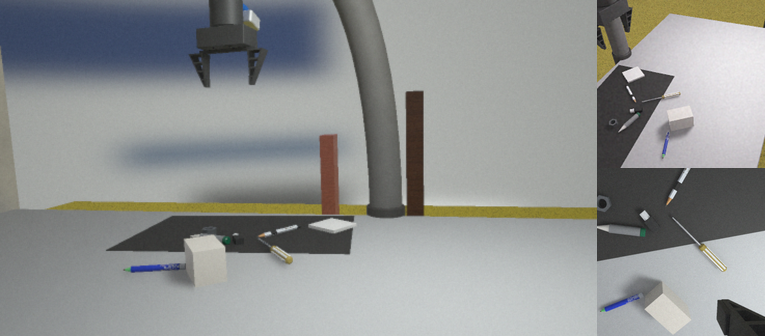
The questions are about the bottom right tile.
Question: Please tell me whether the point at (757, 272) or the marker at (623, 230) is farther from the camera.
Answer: the point at (757, 272)

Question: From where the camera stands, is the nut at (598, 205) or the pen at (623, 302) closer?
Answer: the nut

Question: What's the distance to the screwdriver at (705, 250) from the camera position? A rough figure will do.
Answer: 0.42 meters

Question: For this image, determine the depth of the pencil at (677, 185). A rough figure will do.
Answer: 0.39 meters

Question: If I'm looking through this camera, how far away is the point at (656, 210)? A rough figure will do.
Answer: 0.40 meters

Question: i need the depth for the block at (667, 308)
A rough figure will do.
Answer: 0.41 meters

